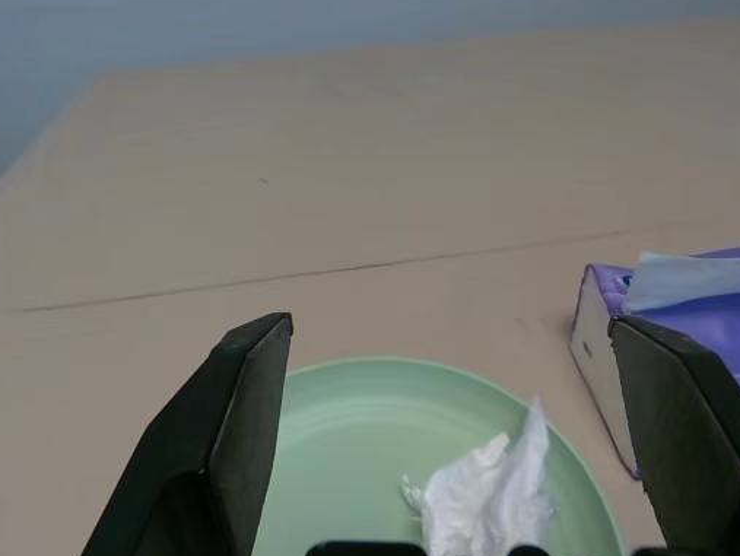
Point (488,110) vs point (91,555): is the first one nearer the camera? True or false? false
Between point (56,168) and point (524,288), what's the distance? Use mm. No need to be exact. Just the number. 482
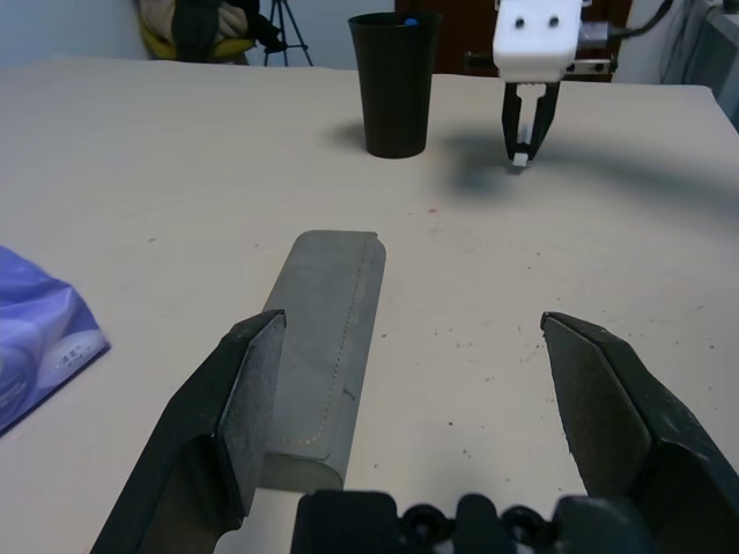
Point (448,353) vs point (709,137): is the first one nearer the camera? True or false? true
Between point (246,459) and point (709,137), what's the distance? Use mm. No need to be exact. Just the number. 514
